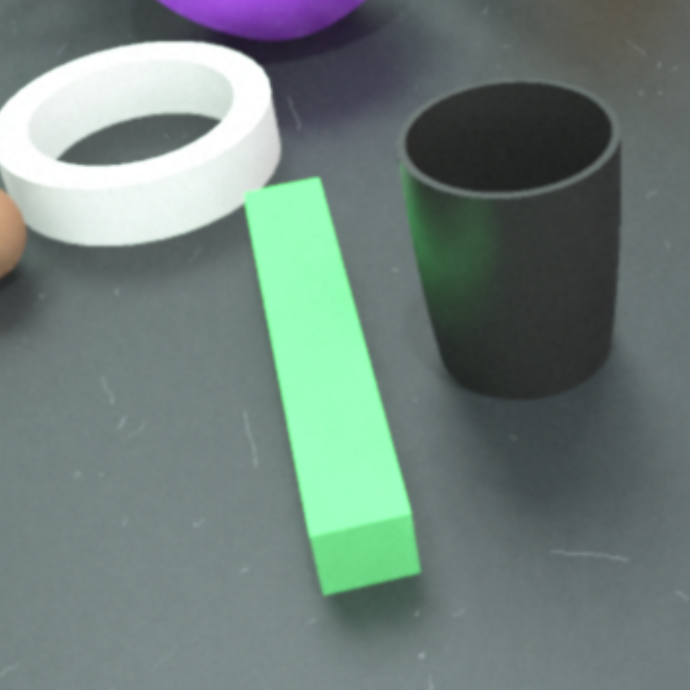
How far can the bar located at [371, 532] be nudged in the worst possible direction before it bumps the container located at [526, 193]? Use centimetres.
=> 2.0 cm.
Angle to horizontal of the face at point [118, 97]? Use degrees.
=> 90°.
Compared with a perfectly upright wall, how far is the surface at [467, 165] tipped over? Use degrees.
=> 2°.
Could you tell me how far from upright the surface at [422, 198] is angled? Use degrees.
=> 1°.
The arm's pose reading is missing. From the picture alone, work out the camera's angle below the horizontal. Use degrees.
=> 39°.
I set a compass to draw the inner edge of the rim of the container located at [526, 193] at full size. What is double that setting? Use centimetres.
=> 5.7 cm.
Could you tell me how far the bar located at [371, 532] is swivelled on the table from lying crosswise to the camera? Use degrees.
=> 81°.
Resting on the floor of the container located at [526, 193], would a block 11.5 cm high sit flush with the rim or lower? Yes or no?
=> No.
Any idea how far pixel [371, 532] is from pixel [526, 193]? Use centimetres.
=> 9.4 cm.
